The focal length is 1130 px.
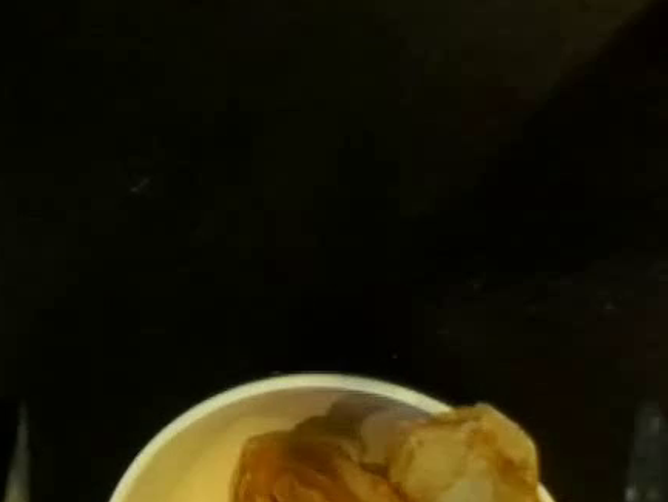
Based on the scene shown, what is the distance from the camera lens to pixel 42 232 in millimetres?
327

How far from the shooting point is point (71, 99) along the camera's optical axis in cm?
32.1

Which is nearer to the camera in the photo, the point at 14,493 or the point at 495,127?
the point at 14,493

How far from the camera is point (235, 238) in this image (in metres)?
0.319

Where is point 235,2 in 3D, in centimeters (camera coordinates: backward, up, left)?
(-31.2, 6.8, 2.8)

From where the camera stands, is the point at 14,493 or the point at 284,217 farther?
the point at 284,217

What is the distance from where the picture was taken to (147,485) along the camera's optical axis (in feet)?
0.901

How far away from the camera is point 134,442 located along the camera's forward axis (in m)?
0.330

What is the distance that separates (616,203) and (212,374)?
11.6 centimetres

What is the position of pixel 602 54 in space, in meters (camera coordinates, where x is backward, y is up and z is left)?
(-0.302, 0.048, -0.065)

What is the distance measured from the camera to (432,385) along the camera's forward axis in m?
0.317

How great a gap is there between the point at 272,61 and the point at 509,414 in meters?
0.115

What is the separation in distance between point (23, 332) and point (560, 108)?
162 millimetres

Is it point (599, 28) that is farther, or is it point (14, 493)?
point (599, 28)

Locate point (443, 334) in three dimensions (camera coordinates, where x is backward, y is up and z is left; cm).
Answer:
(-31.5, -2.3, -2.8)

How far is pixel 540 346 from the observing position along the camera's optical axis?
12.28 inches

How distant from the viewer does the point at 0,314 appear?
0.331 meters

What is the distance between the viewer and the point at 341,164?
12.32 inches

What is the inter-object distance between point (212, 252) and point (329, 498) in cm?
7.8

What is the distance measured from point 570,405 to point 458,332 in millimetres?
34
